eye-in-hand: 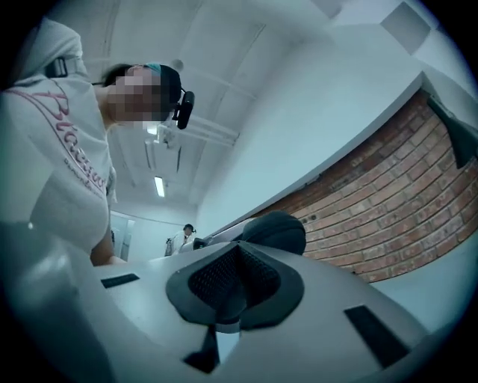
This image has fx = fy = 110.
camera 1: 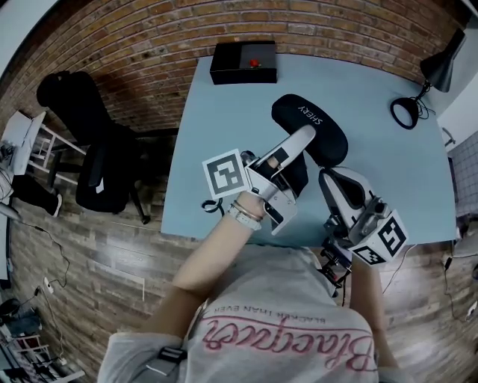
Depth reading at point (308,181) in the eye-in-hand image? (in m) Roughly 0.73 meters.
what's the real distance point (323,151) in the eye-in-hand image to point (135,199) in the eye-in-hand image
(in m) About 4.97 meters.
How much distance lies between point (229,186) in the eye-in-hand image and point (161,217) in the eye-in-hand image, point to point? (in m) Just about 3.21 meters.
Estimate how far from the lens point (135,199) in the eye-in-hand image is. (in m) The camera is 3.20 meters from point (135,199) in the eye-in-hand image.
